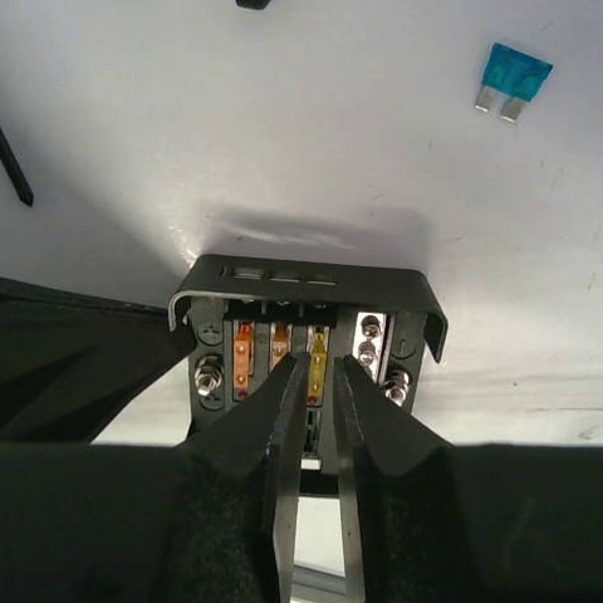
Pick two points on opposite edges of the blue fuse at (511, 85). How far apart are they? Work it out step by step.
Real size ~ 1.7 cm
Edges: (484, 74), (535, 95)
Size in the image = sqrt((535 - 484)**2 + (95 - 74)**2) = 55 px
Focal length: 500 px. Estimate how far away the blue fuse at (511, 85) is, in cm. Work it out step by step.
Distance = focal length * real size / size in the image = 500 * 1.7 / 55 = 15.5 cm
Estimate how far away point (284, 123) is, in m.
0.155
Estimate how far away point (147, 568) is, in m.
0.031
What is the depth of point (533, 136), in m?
0.158
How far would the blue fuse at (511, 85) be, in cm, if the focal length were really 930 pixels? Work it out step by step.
Distance = focal length * real size / size in the image = 930 * 1.7 / 55 = 28.7 cm
